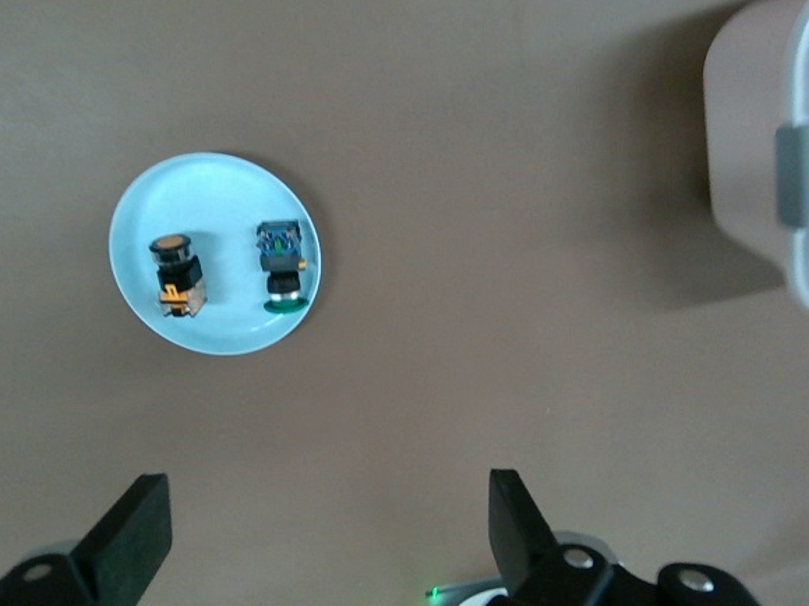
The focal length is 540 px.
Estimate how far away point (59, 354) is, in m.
0.524
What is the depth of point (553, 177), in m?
0.467
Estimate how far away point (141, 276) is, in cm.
49.3
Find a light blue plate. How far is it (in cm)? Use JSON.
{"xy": [212, 198], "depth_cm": 47.1}
